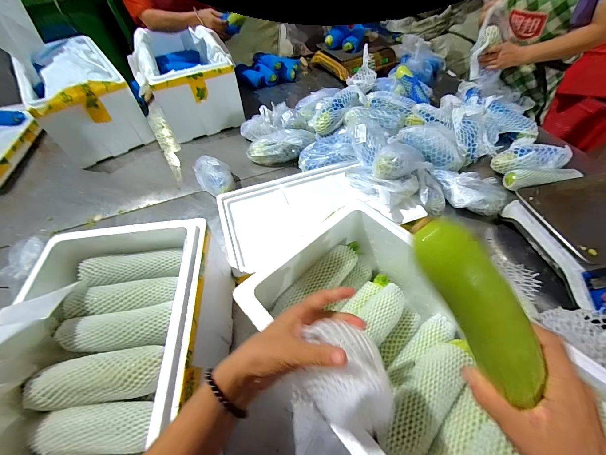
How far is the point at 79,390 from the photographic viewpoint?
37.5 cm

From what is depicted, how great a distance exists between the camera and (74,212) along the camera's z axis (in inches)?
32.33

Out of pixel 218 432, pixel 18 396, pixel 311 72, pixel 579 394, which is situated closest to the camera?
pixel 579 394

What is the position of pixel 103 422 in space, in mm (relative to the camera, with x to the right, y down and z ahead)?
(-279, 273, 365)

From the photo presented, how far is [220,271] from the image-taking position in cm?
54.4

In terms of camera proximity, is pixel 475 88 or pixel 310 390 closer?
pixel 310 390

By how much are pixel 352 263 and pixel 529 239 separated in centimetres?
51.0

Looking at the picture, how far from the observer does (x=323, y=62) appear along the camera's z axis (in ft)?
4.159

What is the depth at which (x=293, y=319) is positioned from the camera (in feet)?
0.950

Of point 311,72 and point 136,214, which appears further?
point 311,72

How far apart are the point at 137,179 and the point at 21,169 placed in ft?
1.529

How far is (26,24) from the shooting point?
917mm

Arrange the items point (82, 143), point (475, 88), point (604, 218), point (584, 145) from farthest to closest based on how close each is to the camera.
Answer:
1. point (584, 145)
2. point (475, 88)
3. point (82, 143)
4. point (604, 218)

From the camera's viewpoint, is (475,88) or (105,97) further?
(475,88)

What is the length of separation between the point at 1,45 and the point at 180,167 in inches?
23.51

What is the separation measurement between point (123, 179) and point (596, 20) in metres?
1.604

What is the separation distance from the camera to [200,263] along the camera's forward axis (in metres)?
0.447

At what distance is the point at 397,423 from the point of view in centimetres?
35.0

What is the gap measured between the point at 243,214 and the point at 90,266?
37.1cm

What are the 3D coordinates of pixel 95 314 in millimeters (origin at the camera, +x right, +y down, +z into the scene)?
(-357, 149, 447)

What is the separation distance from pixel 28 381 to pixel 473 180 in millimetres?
1005

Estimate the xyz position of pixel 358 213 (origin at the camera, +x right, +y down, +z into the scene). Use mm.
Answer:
(103, -26, 488)

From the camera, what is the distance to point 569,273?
57.2 cm
